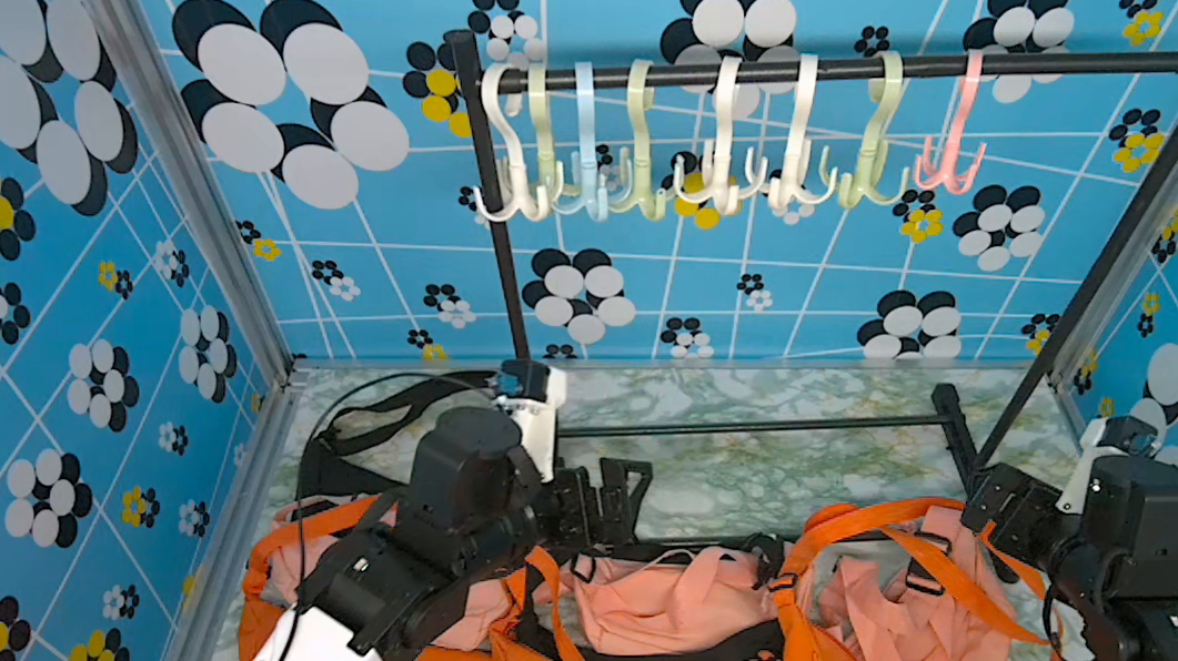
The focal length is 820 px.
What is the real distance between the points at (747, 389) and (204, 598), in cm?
78.5
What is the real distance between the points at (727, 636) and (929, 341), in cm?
61.6
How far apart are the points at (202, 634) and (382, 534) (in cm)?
57.8
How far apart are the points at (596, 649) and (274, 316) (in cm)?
70.2
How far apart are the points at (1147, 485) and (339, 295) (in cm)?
101.0
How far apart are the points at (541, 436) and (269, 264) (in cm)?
70.7
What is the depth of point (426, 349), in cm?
125.8
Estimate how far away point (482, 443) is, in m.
0.52
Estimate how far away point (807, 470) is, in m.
1.11
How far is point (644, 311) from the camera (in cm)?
120.7
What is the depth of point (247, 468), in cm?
117.1
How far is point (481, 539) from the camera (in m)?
0.56
